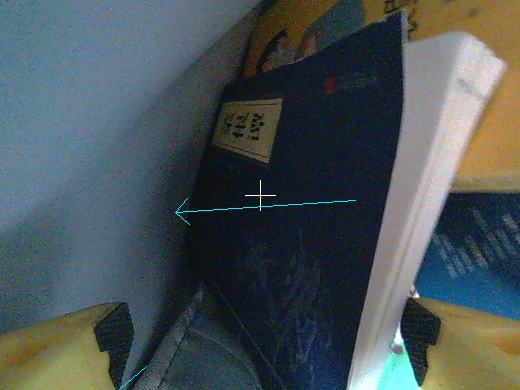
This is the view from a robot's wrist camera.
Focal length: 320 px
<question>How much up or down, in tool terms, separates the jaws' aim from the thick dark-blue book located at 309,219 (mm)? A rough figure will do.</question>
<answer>up 17</answer>
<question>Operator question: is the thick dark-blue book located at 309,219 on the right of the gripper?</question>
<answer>Yes</answer>
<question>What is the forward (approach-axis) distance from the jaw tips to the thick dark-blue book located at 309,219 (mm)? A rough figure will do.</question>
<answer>27</answer>
